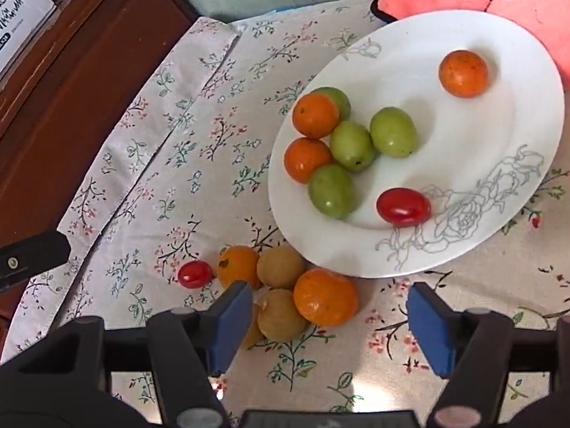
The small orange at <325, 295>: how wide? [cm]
around 3.5 cm

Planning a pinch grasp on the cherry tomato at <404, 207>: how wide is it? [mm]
around 21 mm

